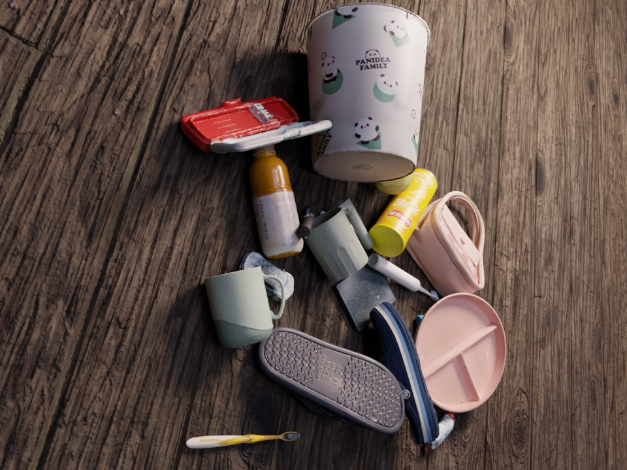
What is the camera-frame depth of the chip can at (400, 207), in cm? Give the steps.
Opposite edges: (433, 173), (376, 252)
Real span parallel to the image plane ≈ 18.8 cm
Span in pixels = √((433 - 376)² + (252 - 173)²) = 97 px
Focal length ≈ 600 px
Depth = focal length × real span / span in pixels = 600 × 18.8 / 97 = 116.3 cm
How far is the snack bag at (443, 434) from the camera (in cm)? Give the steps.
Opposite edges: (452, 412), (427, 454)
Real span parallel to the image plane ≈ 9.1 cm
Span in pixels = √((452 - 427)² + (454 - 412)²) = 49 px
Depth = focal length × real span / span in pixels = 600 × 9.1 / 49 = 111.4 cm
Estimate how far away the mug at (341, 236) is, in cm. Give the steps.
Opposite edges: (323, 212), (356, 272)
Real span parallel to the image plane ≈ 11.9 cm
Span in pixels = √((356 - 323)² + (272 - 212)²) = 68 px
Depth = focal length × real span / span in pixels = 600 × 11.9 / 68 = 105.0 cm
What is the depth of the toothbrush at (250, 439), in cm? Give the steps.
Opposite edges: (185, 443), (300, 437)
Real span parallel to the image plane ≈ 16.9 cm
Span in pixels = √((300 - 185)² + (443 - 437)²) = 115 px
Depth = focal length × real span / span in pixels = 600 × 16.9 / 115 = 88.2 cm
